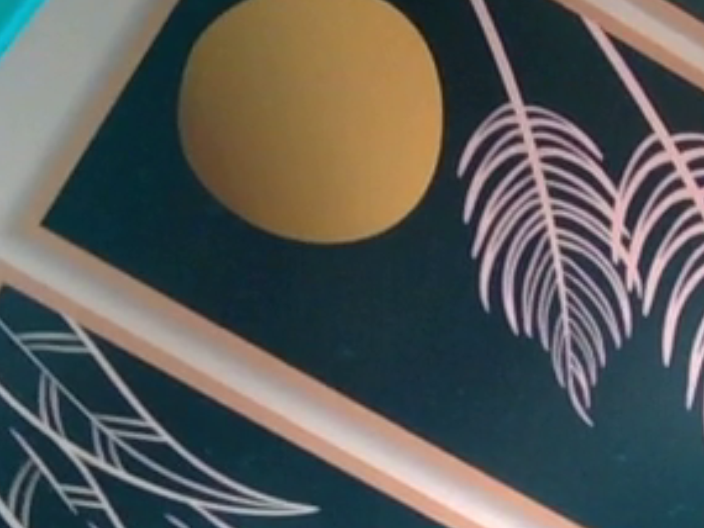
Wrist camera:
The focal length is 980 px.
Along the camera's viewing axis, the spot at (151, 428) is 62.9 cm out.
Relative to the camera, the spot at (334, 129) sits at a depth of 65.3 cm.
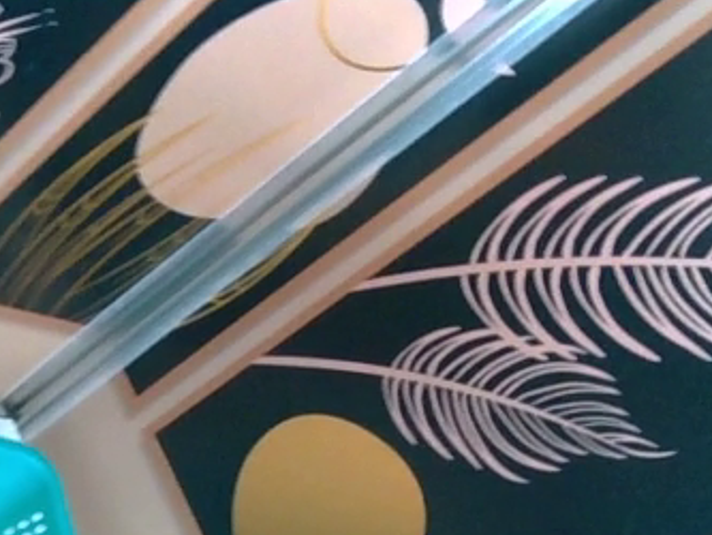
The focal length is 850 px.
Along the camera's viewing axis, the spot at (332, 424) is 73.0 cm out.
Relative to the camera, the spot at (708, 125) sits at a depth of 66.8 cm.
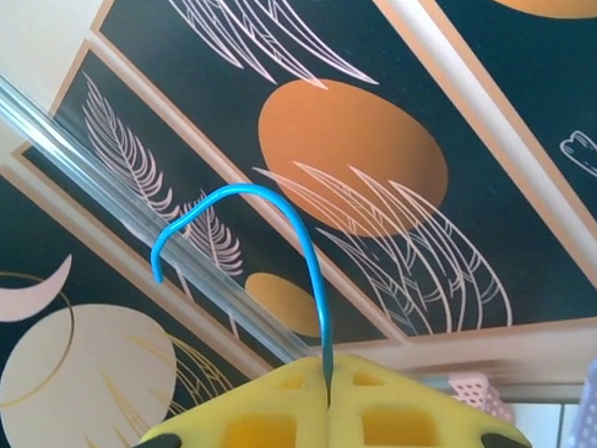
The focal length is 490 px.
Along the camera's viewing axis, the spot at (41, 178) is 78.0 cm out.
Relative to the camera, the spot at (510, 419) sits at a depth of 64.6 cm.
